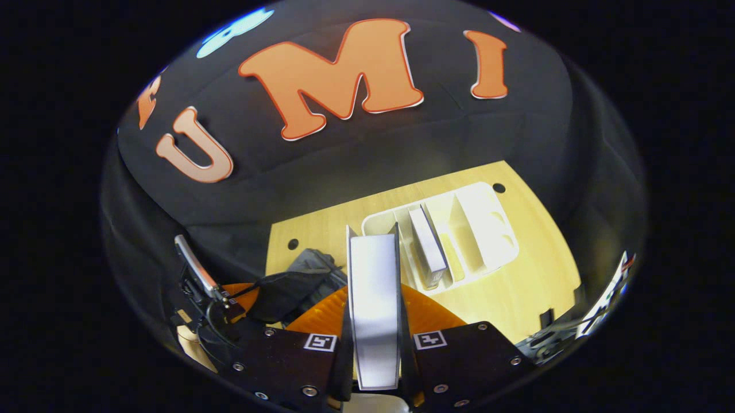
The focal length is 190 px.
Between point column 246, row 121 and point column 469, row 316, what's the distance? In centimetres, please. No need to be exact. They're about 86 centimetres apart.
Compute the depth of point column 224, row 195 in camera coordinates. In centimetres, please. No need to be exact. It's about 55 centimetres away.
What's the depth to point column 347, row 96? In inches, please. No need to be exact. Roughly 14 inches from the viewpoint.
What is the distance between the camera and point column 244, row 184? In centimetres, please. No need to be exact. Around 53 centimetres.
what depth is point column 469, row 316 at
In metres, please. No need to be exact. I'd estimate 0.39 metres.
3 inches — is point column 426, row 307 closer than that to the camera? no
